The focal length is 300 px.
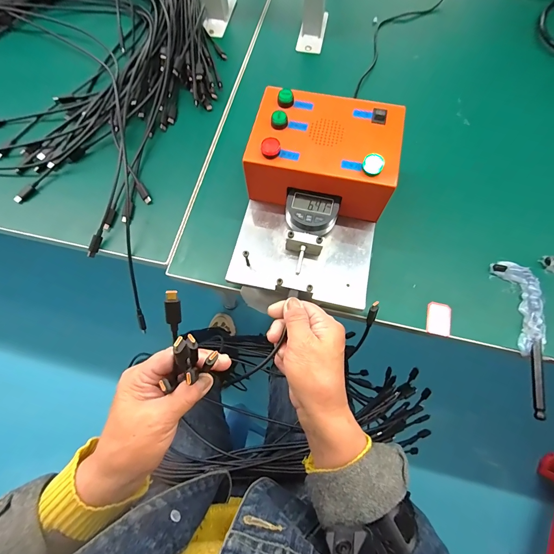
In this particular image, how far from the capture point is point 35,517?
227 mm

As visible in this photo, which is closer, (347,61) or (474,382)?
(347,61)

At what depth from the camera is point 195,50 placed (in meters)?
0.451

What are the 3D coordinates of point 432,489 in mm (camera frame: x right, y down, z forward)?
(591, 808, 1157)

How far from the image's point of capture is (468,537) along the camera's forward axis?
0.990m

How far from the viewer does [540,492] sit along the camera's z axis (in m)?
0.888

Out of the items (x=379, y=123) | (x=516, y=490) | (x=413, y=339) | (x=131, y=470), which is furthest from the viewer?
(x=413, y=339)

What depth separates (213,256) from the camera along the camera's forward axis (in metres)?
0.366

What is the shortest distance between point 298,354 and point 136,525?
153mm

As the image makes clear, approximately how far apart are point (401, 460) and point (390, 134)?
304 millimetres

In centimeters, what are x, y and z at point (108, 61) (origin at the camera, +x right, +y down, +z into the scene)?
(-25.9, -33.2, 46.6)

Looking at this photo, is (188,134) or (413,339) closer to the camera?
(188,134)

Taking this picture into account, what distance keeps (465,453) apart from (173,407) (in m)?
1.296

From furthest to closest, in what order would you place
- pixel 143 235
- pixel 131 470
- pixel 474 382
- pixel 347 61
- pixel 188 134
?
pixel 474 382 > pixel 347 61 > pixel 188 134 > pixel 143 235 > pixel 131 470

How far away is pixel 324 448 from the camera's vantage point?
0.253 metres

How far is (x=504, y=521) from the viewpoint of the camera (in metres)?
0.921

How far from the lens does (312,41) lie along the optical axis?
0.484m

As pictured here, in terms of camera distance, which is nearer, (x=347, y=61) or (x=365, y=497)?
(x=365, y=497)

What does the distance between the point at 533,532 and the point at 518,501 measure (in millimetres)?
74

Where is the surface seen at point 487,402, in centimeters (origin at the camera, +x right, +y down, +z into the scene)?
(78.2, 46.6, 112.8)

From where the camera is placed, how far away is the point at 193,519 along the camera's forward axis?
0.227 meters

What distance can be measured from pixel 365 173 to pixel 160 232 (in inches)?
9.68
